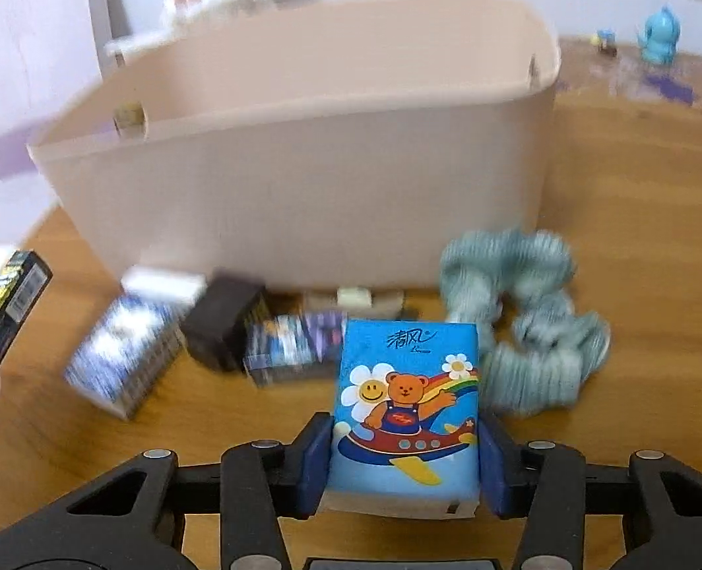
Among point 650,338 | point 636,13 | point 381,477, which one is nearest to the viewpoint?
point 381,477

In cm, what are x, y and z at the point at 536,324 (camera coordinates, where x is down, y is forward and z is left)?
(1.7, 21.0, -8.3)

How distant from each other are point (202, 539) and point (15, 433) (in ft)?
0.521

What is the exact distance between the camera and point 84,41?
60.5cm

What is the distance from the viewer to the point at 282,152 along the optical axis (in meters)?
0.196

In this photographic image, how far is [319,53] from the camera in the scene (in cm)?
35.6

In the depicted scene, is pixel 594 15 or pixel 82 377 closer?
pixel 82 377

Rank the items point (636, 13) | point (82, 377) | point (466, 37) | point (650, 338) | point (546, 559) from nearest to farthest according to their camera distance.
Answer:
1. point (546, 559)
2. point (650, 338)
3. point (82, 377)
4. point (466, 37)
5. point (636, 13)

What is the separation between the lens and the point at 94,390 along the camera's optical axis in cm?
23.0

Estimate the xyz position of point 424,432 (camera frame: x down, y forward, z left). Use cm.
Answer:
(3.8, 12.4, -1.9)

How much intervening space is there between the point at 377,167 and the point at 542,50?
124 mm

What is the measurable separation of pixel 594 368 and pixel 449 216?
9.6 centimetres

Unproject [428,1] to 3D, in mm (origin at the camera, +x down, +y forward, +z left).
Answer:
(-205, 312, -50)

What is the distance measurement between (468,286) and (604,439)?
0.091 m

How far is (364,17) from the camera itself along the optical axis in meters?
0.330

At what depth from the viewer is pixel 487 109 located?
17.0 cm

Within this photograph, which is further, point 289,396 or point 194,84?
point 194,84

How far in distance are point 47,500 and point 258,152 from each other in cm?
20.7

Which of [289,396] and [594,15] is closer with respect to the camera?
[289,396]

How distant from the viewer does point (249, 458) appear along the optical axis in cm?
9.2

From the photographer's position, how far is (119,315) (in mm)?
264

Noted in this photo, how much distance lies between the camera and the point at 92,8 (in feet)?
1.902

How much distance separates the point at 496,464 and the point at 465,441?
0.021m
